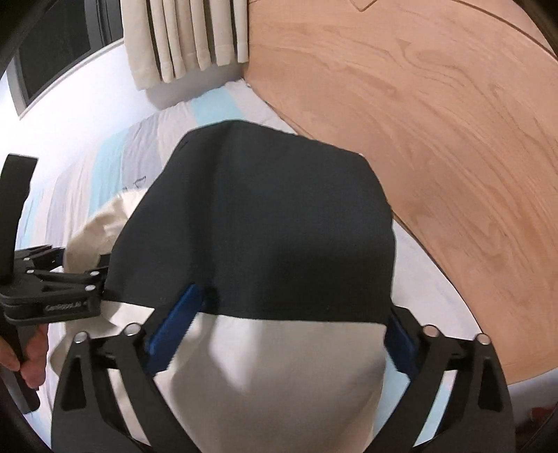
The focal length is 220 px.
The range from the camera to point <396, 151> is 30 cm.
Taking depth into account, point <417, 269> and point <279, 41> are 64 cm apart.
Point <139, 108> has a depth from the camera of 67 cm.
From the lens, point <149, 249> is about 13 cm away.
